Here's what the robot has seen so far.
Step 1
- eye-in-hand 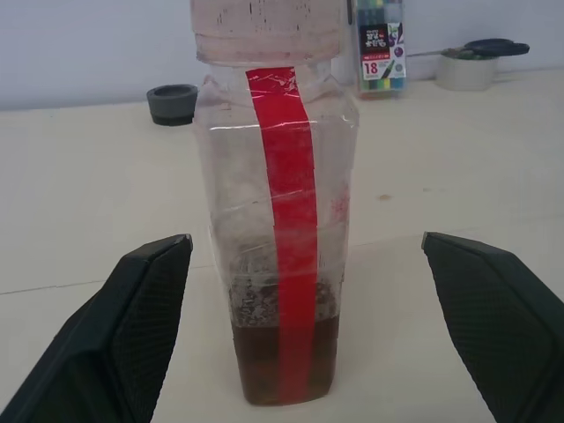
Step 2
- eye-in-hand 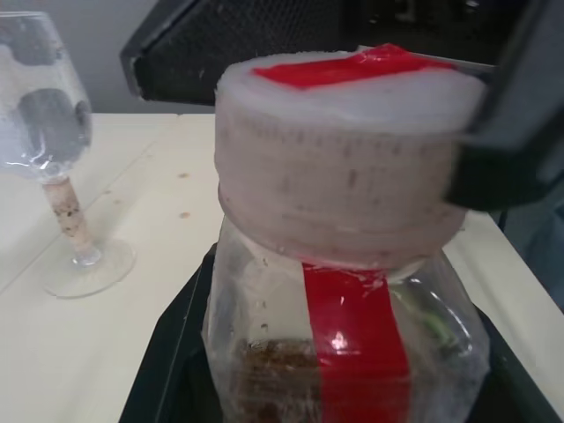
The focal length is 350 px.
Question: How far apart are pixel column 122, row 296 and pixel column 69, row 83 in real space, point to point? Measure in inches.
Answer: 5.7 inches

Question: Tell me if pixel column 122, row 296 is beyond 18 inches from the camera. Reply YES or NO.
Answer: NO

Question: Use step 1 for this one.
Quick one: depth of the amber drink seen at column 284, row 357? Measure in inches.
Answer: 5.5 inches

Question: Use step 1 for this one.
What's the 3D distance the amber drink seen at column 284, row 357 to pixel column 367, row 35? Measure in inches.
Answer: 19.2 inches

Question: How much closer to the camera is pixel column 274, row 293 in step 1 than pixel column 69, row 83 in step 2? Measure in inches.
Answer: 3.1 inches

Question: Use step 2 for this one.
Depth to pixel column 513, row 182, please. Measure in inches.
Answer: 2.0 inches

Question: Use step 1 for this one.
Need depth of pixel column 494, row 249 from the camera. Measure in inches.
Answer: 3.2 inches

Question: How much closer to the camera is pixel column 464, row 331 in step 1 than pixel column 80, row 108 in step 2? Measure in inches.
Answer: 5.0 inches

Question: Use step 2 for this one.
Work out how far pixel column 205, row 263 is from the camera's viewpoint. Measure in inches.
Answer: 2.8 inches

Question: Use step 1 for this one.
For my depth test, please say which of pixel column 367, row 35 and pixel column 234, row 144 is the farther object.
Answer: Pixel column 367, row 35

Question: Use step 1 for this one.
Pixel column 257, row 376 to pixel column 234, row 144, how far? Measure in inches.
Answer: 3.9 inches

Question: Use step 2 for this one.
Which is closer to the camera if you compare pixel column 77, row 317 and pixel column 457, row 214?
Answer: Pixel column 457, row 214

